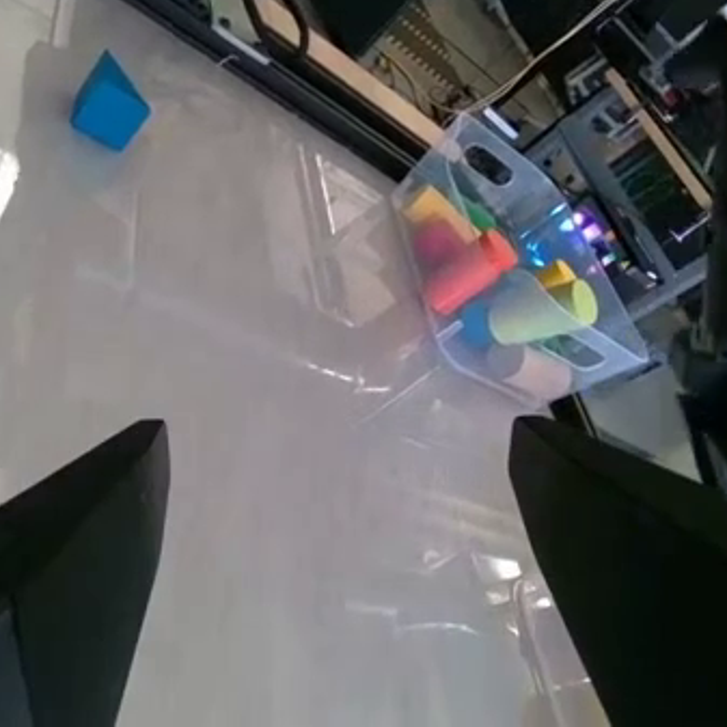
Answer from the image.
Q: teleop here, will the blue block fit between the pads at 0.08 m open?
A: yes
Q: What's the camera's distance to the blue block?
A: 0.337 m
